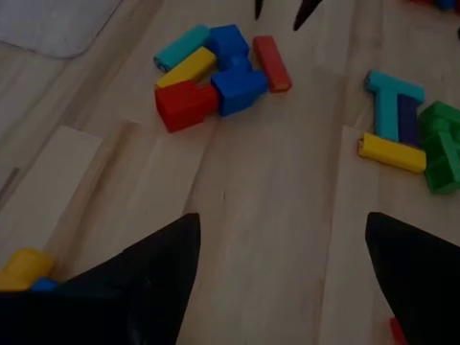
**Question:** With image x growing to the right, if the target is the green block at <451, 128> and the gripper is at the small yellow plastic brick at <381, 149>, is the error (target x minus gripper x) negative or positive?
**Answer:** Positive

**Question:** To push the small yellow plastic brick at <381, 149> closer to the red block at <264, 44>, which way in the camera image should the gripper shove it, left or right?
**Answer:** Left

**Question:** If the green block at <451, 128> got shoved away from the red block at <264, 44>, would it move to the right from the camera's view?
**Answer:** Yes

